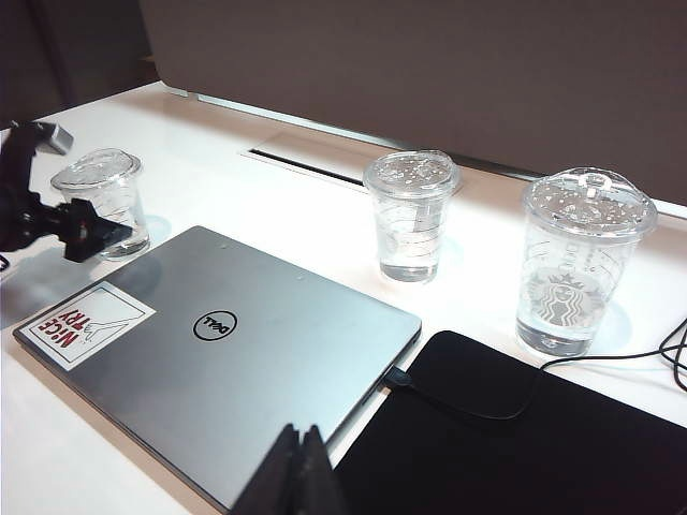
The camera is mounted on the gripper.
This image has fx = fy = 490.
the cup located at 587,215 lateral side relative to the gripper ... right
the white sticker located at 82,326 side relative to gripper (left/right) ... left
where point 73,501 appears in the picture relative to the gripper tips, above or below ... below
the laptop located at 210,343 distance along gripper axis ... 0.272 m
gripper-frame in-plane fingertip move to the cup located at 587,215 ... right by 0.181 m, down by 0.083 m
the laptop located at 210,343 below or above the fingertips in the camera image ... above
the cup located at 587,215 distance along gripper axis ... 0.269 m
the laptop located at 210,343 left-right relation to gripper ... left
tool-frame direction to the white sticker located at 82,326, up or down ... down
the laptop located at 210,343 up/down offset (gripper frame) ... down by 0.219 m
